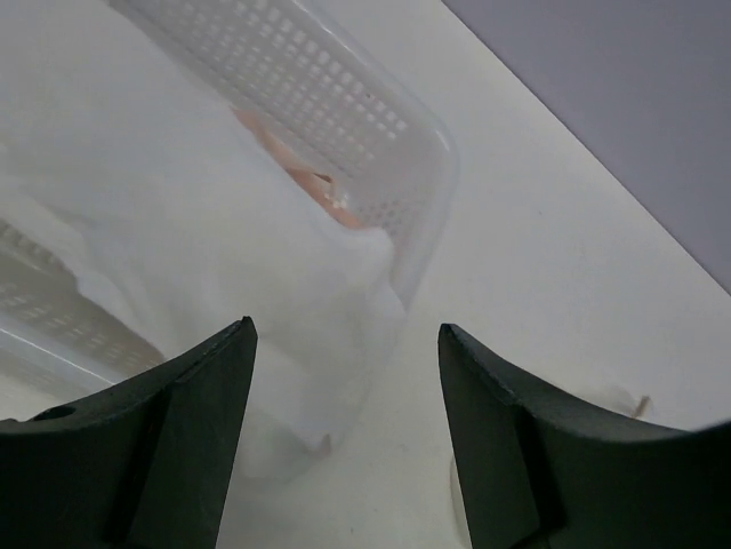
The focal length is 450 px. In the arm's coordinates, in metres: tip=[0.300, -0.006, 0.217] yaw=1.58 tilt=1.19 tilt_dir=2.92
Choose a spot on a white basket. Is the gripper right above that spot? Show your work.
White basket: at (275, 56)
Going straight down, the gripper lands at: (271, 348)
Gap right in the image ~ 0.008 m
Gap up in the image ~ 0.214 m
Image right, in the arm's axes = (cos(yaw), sin(yaw)) = (cos(1.58), sin(1.58)) = (-0.009, 1.000)
Image up, in the arm's axes = (-sin(yaw), cos(yaw)) = (-1.000, -0.009)
Move = gap right * image right + gap up * image up = 0.008 * (-0.009, 1.000) + 0.214 * (-1.000, -0.009) = (-0.214, 0.006) m
Goal = tip + move = (0.300, -0.006) + (-0.214, 0.006) = (0.086, 0.000) m
Distance to move = sqrt((-0.214)**2 + 0.006**2) = 0.214 m
Lined up (within 0.02 m)? 0.214 >= 0.02, so no
